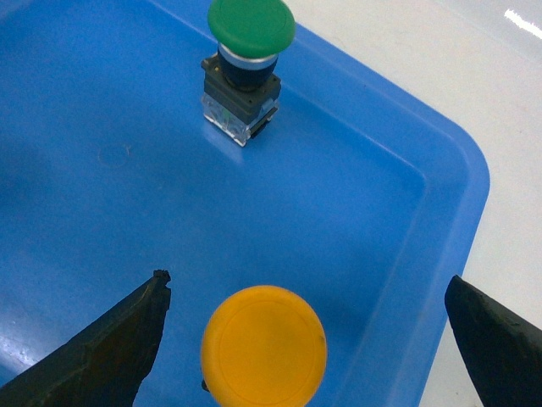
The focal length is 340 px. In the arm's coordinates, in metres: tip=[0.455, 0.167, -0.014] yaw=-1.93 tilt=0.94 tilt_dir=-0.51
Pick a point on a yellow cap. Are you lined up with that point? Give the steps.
Yellow cap: pixel (264, 344)
Spot straight below the gripper: (302, 293)
Gap right in the picture ≈ -0.011 m
Gap up in the picture ≈ -0.016 m
Picture right, in the arm's axes = (cos(yaw), sin(yaw)) = (cos(-1.93), sin(-1.93)) = (-0.352, -0.936)
Picture up, in the arm's axes = (-sin(yaw), cos(yaw)) = (0.936, -0.352)
Move = gap right × picture right + gap up × picture up = -0.011 × (-0.352, -0.936) + (-0.016) × (0.936, -0.352) = (-0.011, 0.016) m
New position = tip + move = (0.455, 0.167) + (-0.011, 0.016) = (0.444, 0.183) m
Length of the move = √((-0.011)² + 0.016²) = 0.019 m
Lined up (within 0.02 m)? 0.019 < 0.02, so yes
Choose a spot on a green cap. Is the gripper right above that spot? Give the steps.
Green cap: pixel (251, 22)
Spot straight below the gripper: (302, 293)
Gap right in the picture ≈ -0.021 m
Gap up in the picture ≈ 0.111 m
Picture right, in the arm's axes = (cos(yaw), sin(yaw)) = (cos(-1.93), sin(-1.93)) = (-0.352, -0.936)
Picture up, in the arm's axes = (-sin(yaw), cos(yaw)) = (0.936, -0.352)
Move = gap right × picture right + gap up × picture up = -0.021 × (-0.352, -0.936) + 0.111 × (0.936, -0.352) = (0.111, -0.019) m
New position = tip + move = (0.455, 0.167) + (0.111, -0.019) = (0.566, 0.148) m
Length of the move = √(0.111² + (-0.019)²) = 0.113 m
Lined up (within 0.02 m)? 0.113 ≥ 0.02, so no
